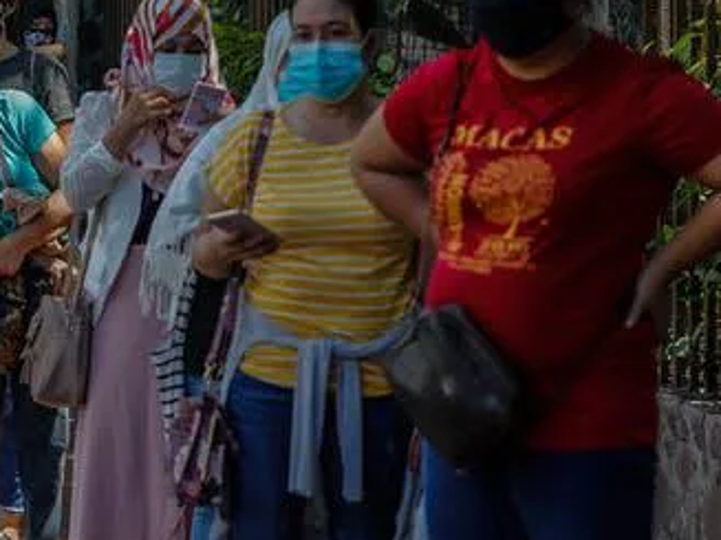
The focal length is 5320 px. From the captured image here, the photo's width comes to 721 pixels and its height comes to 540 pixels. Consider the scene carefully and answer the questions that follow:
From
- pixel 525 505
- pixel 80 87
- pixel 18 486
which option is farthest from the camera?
pixel 80 87

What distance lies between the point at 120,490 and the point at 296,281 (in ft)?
10.8

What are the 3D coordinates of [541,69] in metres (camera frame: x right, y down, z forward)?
(0.32, -0.36, 9.51)

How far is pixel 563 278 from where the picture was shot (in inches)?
368

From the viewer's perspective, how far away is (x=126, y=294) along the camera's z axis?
48.5 feet

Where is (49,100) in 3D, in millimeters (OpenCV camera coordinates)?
(-1039, -567, 17769)

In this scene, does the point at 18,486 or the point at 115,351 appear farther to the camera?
the point at 18,486

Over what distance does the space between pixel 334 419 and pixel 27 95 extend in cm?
526

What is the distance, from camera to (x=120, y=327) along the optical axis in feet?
48.6

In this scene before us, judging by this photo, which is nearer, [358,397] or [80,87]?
[358,397]

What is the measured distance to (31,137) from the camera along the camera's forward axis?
16.5m

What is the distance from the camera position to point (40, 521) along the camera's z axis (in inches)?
654

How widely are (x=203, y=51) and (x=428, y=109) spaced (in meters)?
4.26

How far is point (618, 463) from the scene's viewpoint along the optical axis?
936 cm

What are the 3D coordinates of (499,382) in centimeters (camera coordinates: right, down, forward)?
(24, 19, 920)

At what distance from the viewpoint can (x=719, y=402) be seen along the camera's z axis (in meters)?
17.1

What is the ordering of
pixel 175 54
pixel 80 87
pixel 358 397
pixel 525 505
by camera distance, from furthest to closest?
pixel 80 87 > pixel 175 54 > pixel 358 397 > pixel 525 505

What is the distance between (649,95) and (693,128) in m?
0.10

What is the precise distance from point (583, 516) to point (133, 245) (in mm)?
5425

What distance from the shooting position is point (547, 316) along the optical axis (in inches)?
369

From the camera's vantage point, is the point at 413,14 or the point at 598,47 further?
the point at 413,14

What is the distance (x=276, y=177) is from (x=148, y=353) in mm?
3085

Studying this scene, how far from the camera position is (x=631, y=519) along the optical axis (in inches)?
369
